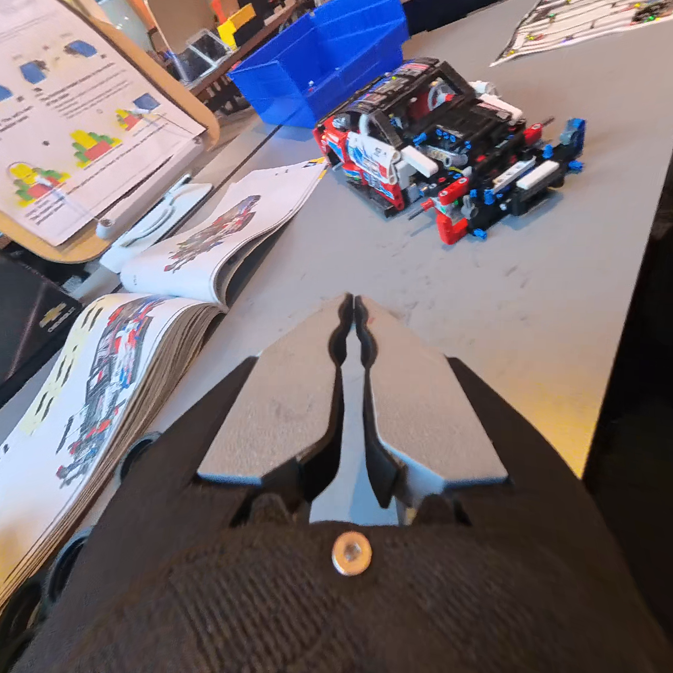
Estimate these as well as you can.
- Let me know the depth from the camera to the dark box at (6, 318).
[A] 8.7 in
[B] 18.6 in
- [B] 18.6 in
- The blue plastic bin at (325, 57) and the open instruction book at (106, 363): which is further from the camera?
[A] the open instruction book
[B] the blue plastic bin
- [B] the blue plastic bin
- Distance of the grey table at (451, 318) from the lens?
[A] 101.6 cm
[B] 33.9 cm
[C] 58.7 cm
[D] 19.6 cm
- [D] 19.6 cm
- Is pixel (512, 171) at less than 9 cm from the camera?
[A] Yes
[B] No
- [B] No
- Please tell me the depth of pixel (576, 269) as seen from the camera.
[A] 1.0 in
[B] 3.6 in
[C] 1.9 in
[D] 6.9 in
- [D] 6.9 in
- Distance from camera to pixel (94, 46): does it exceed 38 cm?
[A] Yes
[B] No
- [A] Yes
